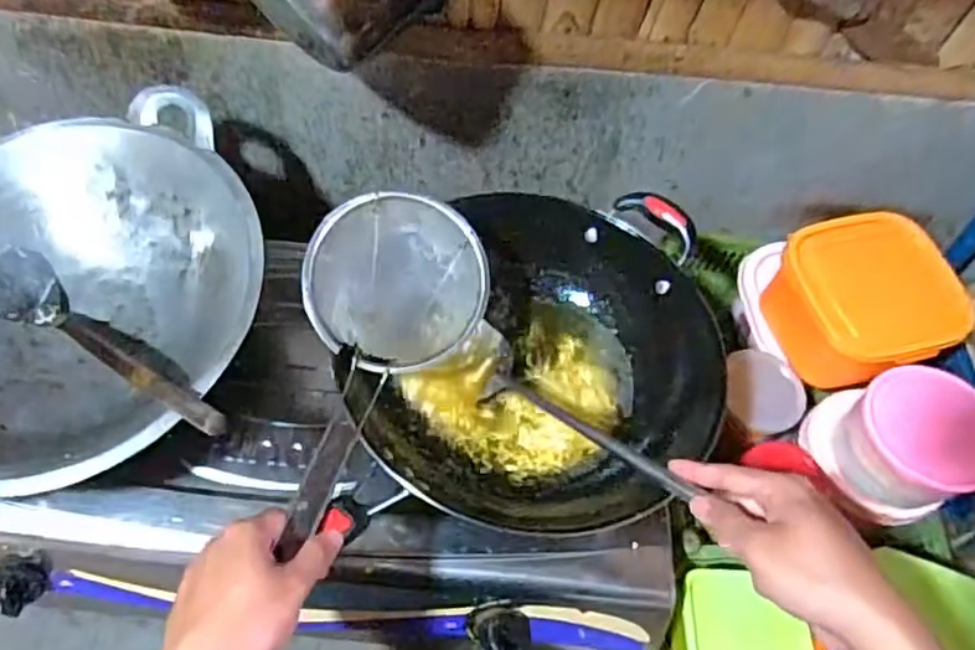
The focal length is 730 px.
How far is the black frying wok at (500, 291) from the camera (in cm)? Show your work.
Opposite edges: (311, 324), (716, 324)
Physical size ≈ 34.4 cm
Apparent size = 716 - 311 = 405 px
Distance from the camera = focal length · physical size / apparent size = 730 · 34.4 / 405 = 62.0 cm
